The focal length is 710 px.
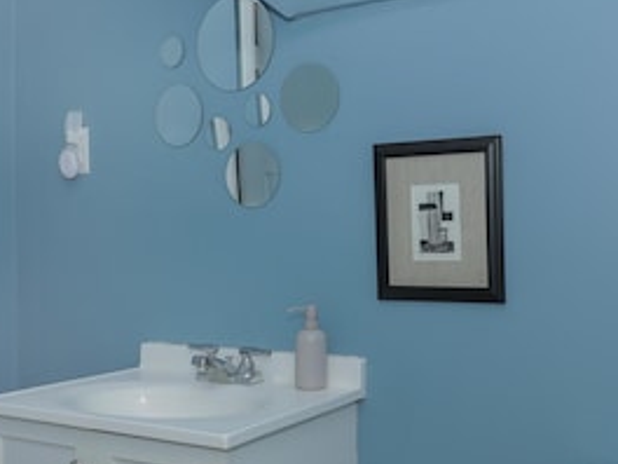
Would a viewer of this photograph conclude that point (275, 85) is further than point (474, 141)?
Yes

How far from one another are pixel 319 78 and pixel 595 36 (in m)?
0.64

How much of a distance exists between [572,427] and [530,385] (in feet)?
0.39

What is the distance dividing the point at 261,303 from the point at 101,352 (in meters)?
0.59

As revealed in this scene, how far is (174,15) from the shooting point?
2.00m

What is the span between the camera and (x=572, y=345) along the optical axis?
1.38 m

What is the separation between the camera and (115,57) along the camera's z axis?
2115 mm

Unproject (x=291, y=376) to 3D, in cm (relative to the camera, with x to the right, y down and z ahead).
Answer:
(-4, 36, 172)

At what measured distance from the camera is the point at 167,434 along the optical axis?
1292mm

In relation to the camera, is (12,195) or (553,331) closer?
(553,331)

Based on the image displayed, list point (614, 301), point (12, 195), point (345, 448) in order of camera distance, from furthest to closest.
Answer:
point (12, 195) > point (345, 448) > point (614, 301)

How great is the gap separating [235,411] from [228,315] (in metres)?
0.35

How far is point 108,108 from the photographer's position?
2.12 m

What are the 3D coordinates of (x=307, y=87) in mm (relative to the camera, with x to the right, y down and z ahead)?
(6, -340, 1757)

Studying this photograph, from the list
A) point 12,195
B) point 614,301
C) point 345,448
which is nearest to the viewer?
point 614,301

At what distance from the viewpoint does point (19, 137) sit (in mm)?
2315

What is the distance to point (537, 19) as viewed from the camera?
1.47 meters

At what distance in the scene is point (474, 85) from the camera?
1533 mm

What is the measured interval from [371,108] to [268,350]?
642 millimetres

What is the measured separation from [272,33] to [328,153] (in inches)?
13.7

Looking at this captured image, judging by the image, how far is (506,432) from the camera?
1444 mm

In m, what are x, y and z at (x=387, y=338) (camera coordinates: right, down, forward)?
(0.19, 0.25, 1.61)

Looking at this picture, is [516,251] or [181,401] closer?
[516,251]
